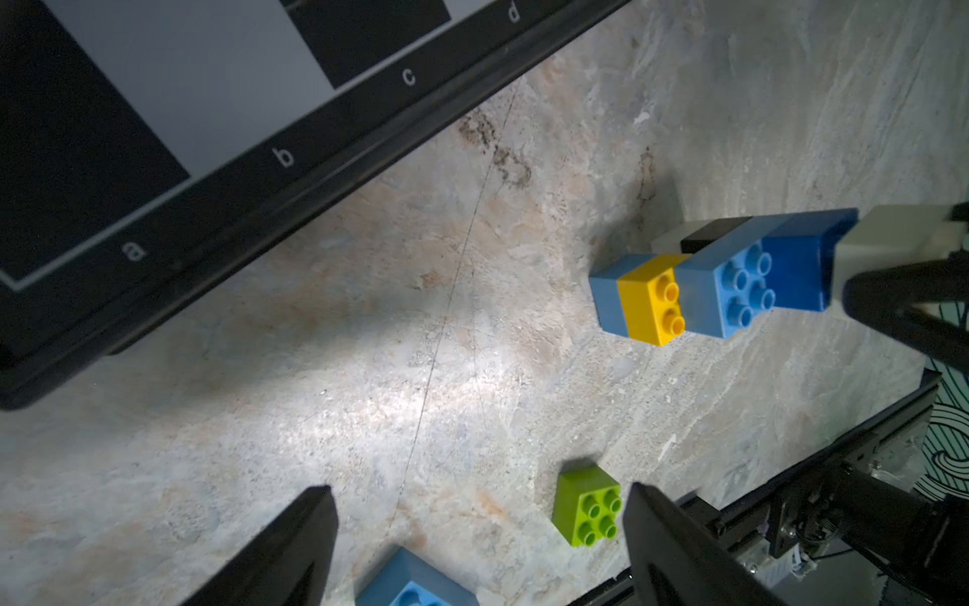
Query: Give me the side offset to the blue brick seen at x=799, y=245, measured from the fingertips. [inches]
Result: 5.4 inches right
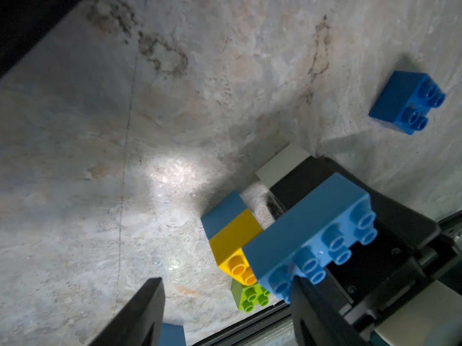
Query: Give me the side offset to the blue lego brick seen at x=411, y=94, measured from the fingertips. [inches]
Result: 4.8 inches right
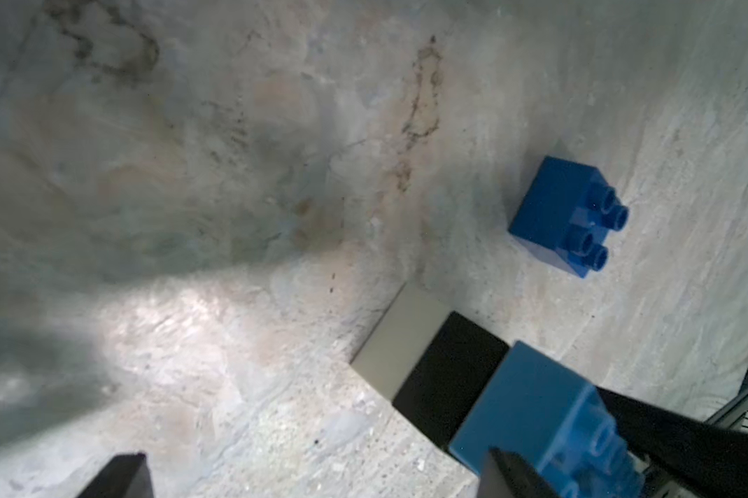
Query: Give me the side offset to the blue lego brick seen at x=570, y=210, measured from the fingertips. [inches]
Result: 3.6 inches right
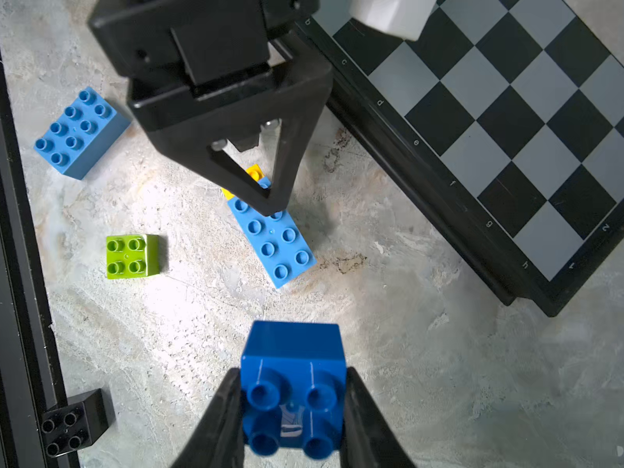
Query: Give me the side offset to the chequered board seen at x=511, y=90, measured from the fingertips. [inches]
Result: 6.7 inches right
